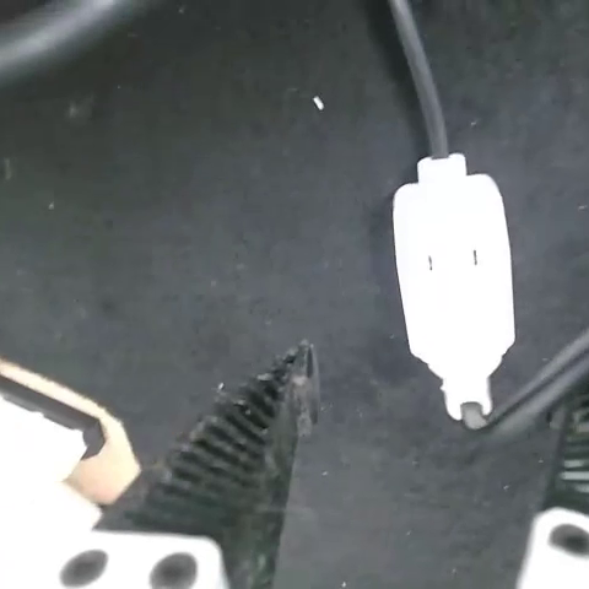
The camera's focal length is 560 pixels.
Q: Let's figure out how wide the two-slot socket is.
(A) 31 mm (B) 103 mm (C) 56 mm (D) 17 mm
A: A
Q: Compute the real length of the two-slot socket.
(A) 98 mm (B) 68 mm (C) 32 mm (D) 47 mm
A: B
